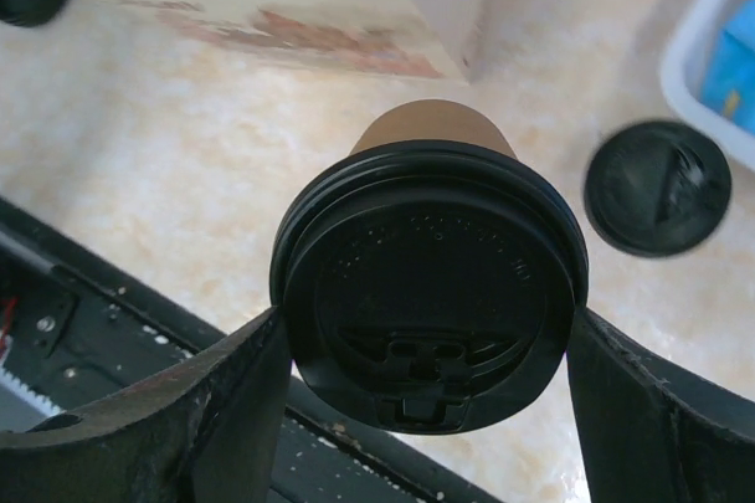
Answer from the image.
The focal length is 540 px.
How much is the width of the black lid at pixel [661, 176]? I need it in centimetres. approx. 8.5 centimetres
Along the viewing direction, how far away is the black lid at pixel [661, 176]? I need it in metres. approx. 0.330 metres
